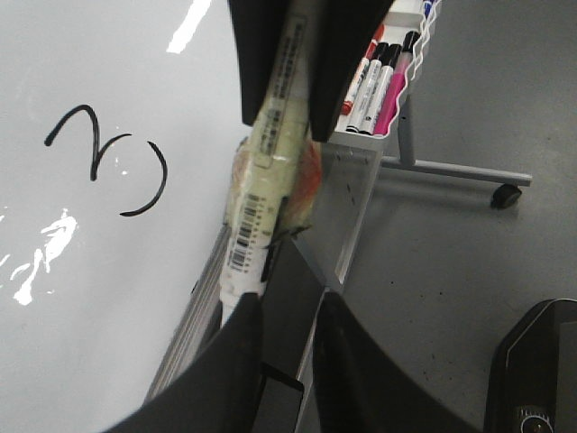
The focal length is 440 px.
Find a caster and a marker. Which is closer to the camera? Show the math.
Caster: at (506, 196), depth ~ 109.6 cm
Marker: at (398, 80), depth ~ 52.6 cm
Depths: 52.6 < 109.6
Answer: marker
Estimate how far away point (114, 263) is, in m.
0.26
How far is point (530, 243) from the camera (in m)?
1.07
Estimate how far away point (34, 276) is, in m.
0.23
